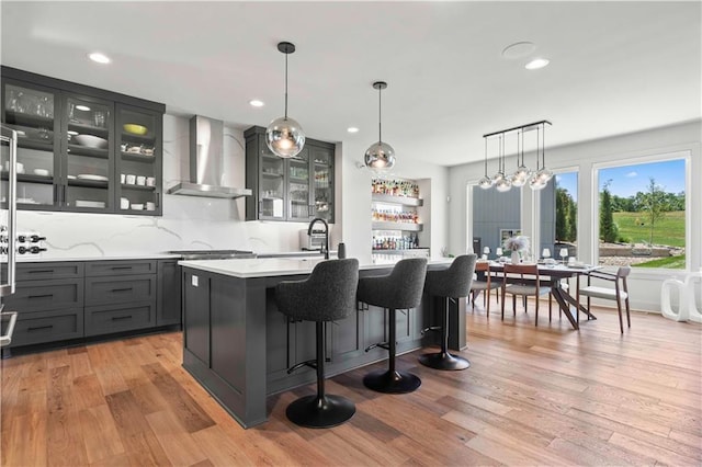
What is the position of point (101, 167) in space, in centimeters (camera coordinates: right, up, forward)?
(-282, 75, 421)

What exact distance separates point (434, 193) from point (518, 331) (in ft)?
13.7

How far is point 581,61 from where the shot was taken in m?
3.28

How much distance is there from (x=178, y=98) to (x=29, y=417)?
128 inches

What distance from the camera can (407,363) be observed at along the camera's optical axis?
3186 millimetres

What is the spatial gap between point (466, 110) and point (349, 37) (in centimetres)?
221

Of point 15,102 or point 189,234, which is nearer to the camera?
point 15,102

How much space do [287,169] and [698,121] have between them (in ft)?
18.5

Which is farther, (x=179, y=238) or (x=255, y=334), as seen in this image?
(x=179, y=238)

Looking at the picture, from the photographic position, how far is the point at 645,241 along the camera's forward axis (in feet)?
18.7

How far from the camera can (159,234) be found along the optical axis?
463 cm

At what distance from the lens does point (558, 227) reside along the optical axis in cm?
661

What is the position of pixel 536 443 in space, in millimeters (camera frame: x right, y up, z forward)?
(979, -1106, 1966)

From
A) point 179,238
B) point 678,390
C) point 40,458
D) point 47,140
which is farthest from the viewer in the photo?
point 179,238

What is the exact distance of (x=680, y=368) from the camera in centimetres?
309

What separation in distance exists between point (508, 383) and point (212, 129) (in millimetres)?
4358

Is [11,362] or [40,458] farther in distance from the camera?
[11,362]

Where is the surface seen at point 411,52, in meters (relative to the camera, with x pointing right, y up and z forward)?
(0.51, 1.51, 3.11)

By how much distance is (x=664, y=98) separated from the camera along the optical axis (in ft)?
13.6

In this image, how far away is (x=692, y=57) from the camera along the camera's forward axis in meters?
3.20

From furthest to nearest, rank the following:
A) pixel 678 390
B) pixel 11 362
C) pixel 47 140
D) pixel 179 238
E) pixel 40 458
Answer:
pixel 179 238
pixel 47 140
pixel 11 362
pixel 678 390
pixel 40 458

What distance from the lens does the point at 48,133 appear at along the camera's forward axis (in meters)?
3.76

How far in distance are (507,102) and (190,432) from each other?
14.3 feet
